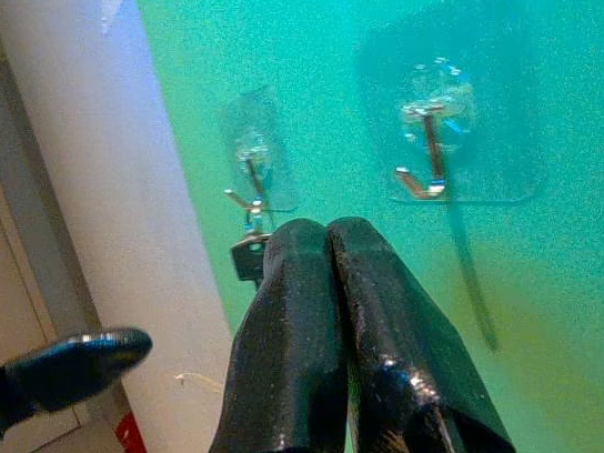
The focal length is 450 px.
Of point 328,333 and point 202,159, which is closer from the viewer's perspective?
point 328,333

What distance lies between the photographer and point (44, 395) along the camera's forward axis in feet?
0.59

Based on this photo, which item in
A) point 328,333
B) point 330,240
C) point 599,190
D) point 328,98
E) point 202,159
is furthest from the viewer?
point 202,159

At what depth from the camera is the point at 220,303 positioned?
0.34 meters

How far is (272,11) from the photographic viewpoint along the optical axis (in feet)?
0.61

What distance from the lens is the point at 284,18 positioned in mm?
181

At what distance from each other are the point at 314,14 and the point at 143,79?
0.21m

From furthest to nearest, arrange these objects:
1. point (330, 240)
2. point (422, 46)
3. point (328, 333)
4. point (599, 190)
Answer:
point (422, 46), point (599, 190), point (330, 240), point (328, 333)

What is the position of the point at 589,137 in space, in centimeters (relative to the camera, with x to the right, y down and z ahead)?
(6.9, -2.2, 11.0)

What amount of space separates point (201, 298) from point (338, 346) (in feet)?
1.07

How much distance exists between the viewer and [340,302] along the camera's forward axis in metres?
0.07

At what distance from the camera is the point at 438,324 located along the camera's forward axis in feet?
0.22

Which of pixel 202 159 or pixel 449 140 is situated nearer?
pixel 449 140

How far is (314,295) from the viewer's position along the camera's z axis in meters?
0.07

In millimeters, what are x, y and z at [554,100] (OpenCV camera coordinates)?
(63, -32, 113)

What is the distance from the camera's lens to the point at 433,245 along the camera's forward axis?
156 millimetres

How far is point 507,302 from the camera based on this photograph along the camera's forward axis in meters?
0.14

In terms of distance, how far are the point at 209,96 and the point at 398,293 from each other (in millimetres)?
215

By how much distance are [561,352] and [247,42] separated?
0.578 ft

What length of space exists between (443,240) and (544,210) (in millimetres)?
35

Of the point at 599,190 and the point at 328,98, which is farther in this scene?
the point at 328,98

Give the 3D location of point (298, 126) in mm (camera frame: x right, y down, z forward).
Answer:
(-2, -44, 196)

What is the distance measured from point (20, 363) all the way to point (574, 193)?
204 millimetres
